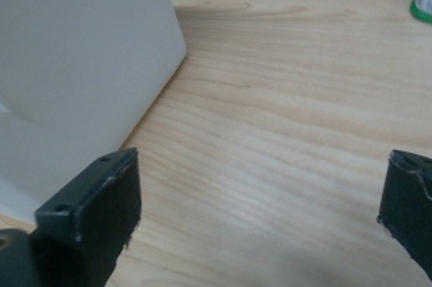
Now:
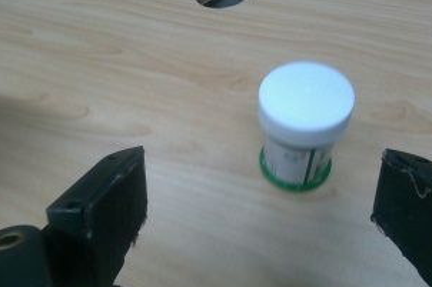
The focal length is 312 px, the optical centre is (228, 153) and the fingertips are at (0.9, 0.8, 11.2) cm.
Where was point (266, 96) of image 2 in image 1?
out of view
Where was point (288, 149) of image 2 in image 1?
out of view
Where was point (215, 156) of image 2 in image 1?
[368, 14]
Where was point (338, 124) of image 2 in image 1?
out of view
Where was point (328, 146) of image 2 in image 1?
out of view
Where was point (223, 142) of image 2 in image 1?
[373, 6]
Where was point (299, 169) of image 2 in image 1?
out of view
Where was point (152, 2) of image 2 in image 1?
out of view
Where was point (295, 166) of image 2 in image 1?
out of view
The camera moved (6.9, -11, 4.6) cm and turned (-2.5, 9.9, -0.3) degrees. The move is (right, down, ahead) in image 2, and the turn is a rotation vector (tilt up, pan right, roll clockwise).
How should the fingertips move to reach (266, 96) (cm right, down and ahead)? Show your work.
Match in image 1: out of view, so can't triangulate
Depth ≈ 13.2 cm
Right of the camera = (x - centre x) × depth / focal length = (266 - 228) × 13.2 / 312 = 1.6 cm
Down from the camera = (y - centre y) × depth / focal length = (96 - 153) × 13.2 / 312 = -2.4 cm
From the fingertips = (right, down, depth) - fingertips = (1.6, -2.4, 13.2) - (0.9, 0.8, 11.2) = (0.7, -3.2, 2.0) cm
Would the fingertips close on that exact spot? no
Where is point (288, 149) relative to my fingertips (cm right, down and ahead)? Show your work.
Match in image 1: out of view, so can't triangulate
Depth ≈ 13.7 cm
Right of the camera = (x - centre x) × depth / focal length = (288 - 228) × 13.7 / 312 = 2.6 cm
Down from the camera = (y - centre y) × depth / focal length = (149 - 153) × 13.7 / 312 = -0.2 cm
From the fingertips = (right, down, depth) - fingertips = (2.6, -0.2, 13.7) - (0.9, 0.8, 11.2) = (1.7, -1.0, 2.5) cm
Would the fingertips close on that exact spot? no
